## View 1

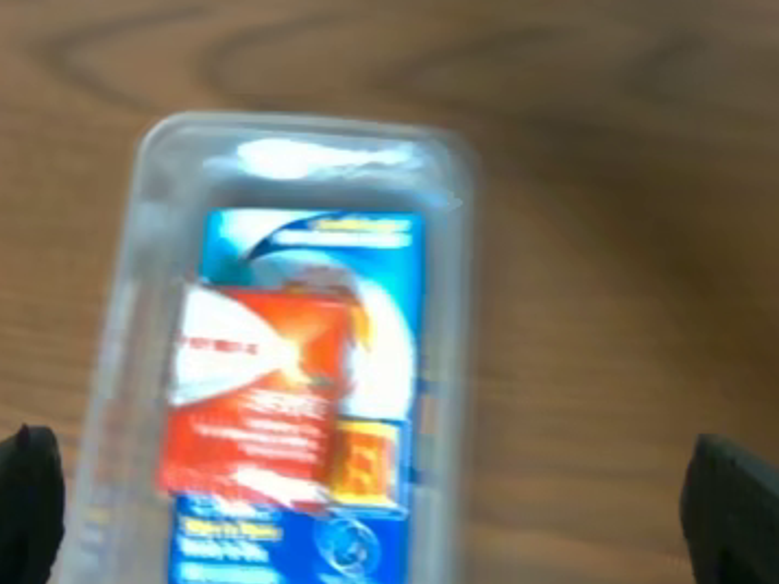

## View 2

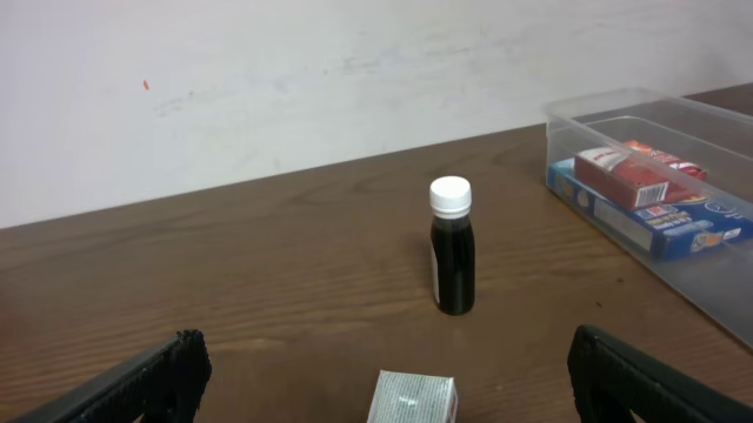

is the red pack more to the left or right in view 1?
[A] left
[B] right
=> A
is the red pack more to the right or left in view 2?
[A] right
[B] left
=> A
